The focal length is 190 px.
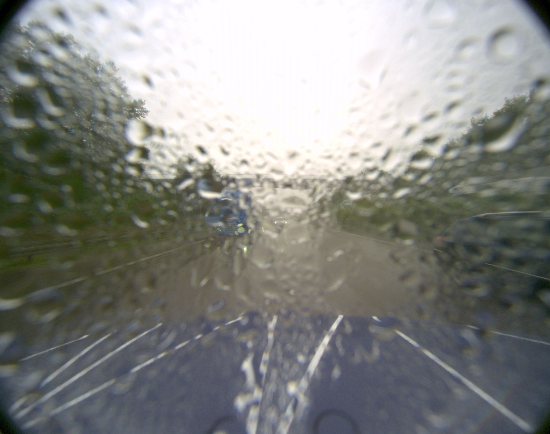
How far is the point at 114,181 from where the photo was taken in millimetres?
24783

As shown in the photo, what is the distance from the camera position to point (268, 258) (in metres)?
7.78

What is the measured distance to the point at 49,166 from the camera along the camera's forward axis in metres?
14.7

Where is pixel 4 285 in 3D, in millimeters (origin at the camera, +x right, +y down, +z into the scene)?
(-7629, 1876, 5423)

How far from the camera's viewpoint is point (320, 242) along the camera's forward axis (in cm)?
1231

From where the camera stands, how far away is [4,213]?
422 inches

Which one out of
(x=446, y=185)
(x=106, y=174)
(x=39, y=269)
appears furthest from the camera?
(x=446, y=185)

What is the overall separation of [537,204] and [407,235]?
742cm

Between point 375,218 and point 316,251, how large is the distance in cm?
812

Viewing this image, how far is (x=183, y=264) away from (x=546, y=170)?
82.5 feet

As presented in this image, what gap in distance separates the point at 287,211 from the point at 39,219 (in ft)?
54.4

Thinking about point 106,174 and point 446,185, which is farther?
point 446,185

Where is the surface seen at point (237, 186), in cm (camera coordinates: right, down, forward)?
(-865, -740, 4368)

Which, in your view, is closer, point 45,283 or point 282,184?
point 45,283

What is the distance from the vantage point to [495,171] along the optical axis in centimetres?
2892

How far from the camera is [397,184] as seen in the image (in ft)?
189

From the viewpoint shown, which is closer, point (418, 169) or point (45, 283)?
point (45, 283)

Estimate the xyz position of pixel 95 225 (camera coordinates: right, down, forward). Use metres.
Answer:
(-14.03, 0.51, 14.97)

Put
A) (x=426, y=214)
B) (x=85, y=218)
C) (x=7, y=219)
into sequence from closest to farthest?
1. (x=426, y=214)
2. (x=7, y=219)
3. (x=85, y=218)

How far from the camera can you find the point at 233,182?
1695 inches

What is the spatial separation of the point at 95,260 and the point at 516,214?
52.3 feet

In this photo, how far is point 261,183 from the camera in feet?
150

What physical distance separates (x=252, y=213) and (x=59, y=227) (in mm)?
12963
